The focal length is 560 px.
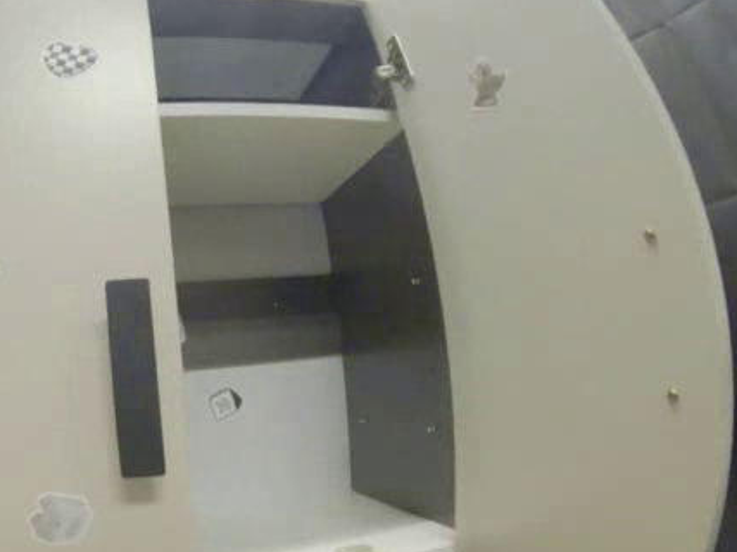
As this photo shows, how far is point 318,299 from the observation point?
1.151 ft

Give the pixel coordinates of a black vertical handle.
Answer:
(135, 376)

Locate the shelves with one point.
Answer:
(277, 147)

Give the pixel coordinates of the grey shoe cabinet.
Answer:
(25,195)

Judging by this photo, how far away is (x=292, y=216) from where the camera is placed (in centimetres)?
35.0

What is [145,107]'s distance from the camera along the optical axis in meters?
0.190

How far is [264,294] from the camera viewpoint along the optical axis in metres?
0.337
